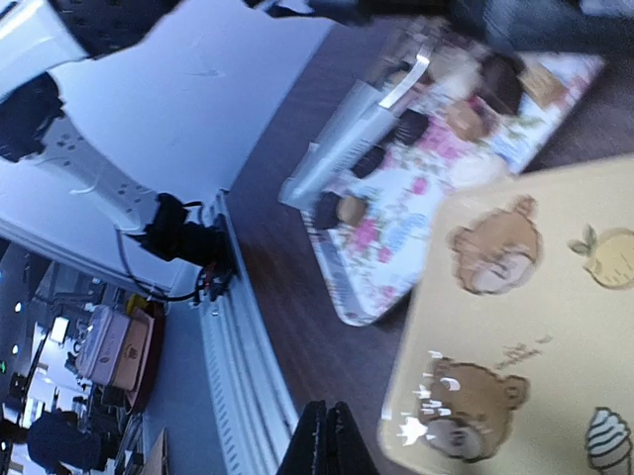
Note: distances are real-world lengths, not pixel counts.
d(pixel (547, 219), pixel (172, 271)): 78 cm
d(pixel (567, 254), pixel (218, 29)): 68 cm
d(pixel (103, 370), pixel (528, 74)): 86 cm
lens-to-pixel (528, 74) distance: 16 cm
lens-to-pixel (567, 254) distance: 9 cm
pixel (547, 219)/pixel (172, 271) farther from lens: pixel (172, 271)
